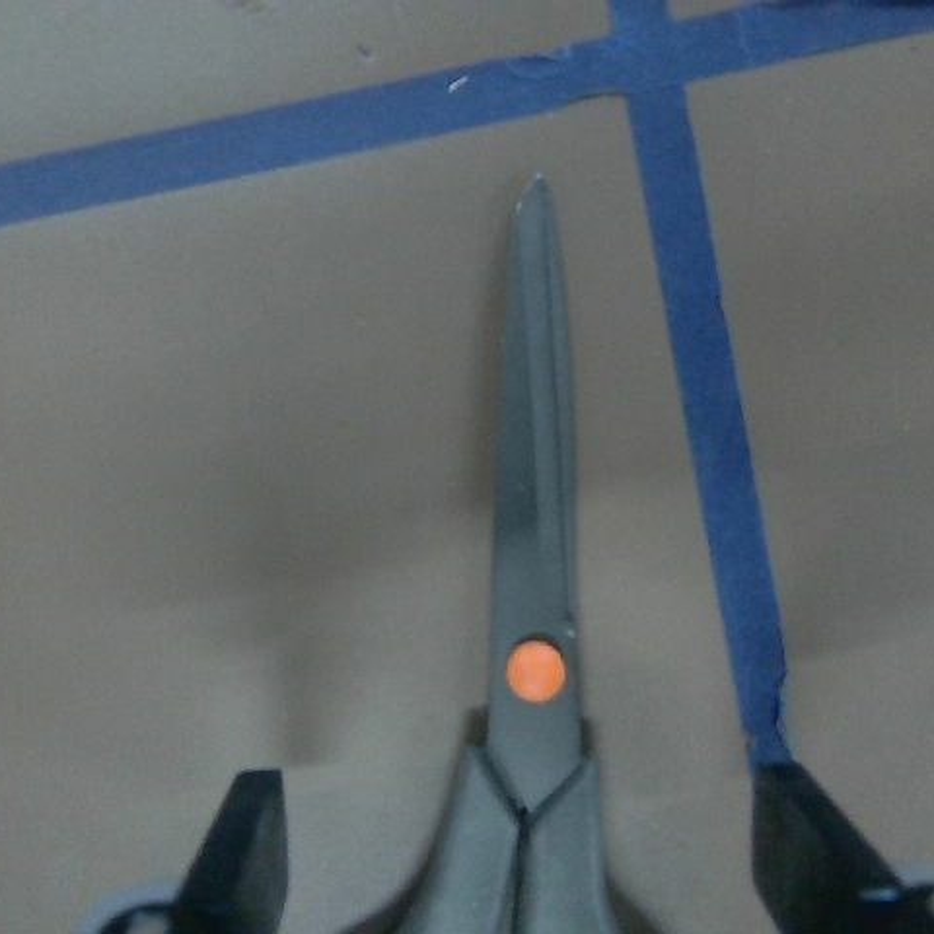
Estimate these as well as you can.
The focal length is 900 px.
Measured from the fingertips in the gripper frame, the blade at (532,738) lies 0.3 cm to the right, 1.1 cm up and 0.2 cm back.
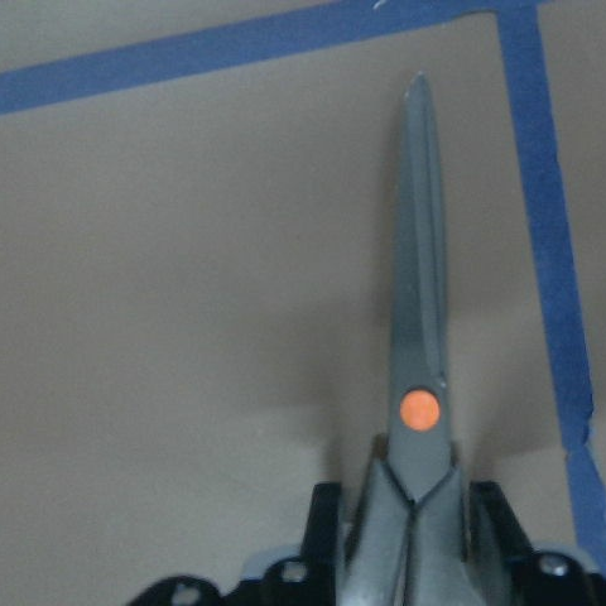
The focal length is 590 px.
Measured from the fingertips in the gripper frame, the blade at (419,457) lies 0.3 cm to the right, 2.0 cm up and 1.0 cm back.
